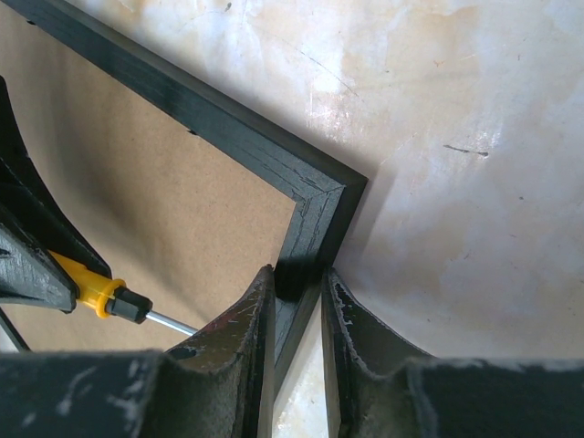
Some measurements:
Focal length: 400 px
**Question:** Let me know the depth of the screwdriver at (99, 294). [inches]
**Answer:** 7.2 inches

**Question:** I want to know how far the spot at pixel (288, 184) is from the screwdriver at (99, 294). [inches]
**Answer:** 4.3 inches

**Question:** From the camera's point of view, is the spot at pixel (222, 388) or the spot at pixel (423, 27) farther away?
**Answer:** The spot at pixel (423, 27)

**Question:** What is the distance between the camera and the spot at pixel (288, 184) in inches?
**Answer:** 5.4 inches

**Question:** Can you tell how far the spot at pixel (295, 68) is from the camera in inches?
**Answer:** 5.4 inches

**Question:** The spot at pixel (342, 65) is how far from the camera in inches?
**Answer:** 5.0 inches

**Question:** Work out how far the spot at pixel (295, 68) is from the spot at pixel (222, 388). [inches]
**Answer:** 4.6 inches

